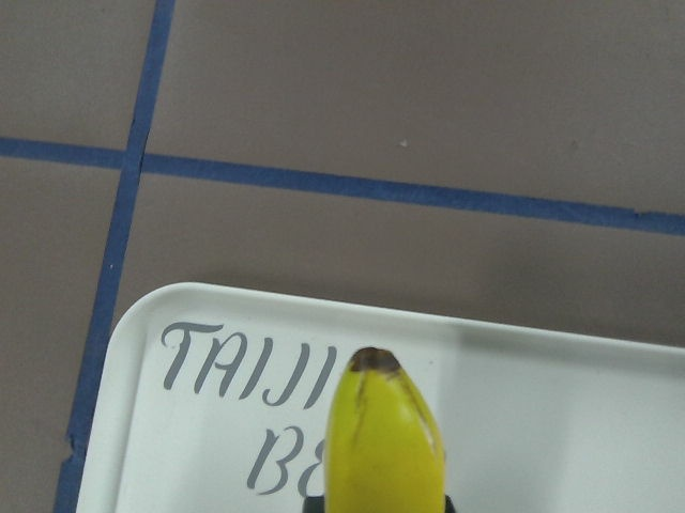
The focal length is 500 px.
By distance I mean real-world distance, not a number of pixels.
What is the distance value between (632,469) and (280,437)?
0.481 feet

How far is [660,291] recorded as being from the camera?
0.218 metres

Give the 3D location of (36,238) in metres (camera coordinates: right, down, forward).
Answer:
(-0.145, -0.010, 0.235)

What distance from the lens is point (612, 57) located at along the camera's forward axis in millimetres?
235

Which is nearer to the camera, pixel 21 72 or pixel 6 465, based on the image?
pixel 6 465

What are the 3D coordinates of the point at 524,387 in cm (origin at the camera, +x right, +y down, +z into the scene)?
(7.7, 5.5, 21.2)

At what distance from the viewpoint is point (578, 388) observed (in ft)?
0.691

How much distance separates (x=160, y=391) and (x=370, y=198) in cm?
12.8

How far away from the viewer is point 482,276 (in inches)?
8.75

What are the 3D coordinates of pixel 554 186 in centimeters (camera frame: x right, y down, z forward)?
(9.7, -3.3, 22.7)

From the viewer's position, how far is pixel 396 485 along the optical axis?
0.126 metres

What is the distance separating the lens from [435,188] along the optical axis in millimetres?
230

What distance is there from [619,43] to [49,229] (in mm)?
285

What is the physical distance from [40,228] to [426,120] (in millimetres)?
190

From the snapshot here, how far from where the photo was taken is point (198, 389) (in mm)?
218

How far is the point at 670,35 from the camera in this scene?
236mm

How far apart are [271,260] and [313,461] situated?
0.292 ft

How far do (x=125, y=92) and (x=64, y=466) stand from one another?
17.6 cm

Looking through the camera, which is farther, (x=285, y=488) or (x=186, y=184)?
(x=186, y=184)

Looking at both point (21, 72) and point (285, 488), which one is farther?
point (21, 72)

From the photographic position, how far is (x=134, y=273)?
0.754 ft
